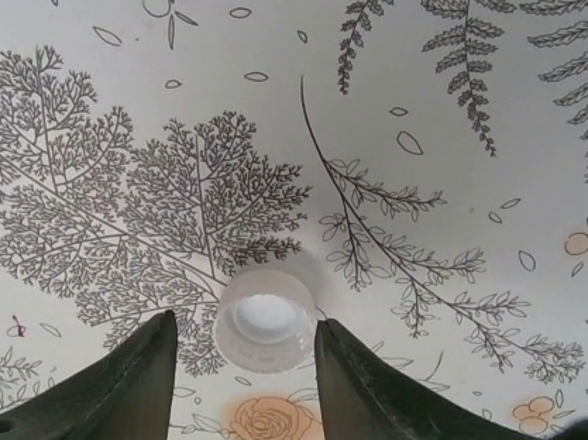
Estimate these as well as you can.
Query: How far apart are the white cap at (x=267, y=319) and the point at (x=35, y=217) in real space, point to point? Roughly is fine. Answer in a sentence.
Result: It's about 8 centimetres.
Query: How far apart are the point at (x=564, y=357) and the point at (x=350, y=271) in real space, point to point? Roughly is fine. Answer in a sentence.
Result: It's about 8 centimetres.
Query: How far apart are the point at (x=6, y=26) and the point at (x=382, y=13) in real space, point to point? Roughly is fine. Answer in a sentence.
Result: It's about 9 centimetres.
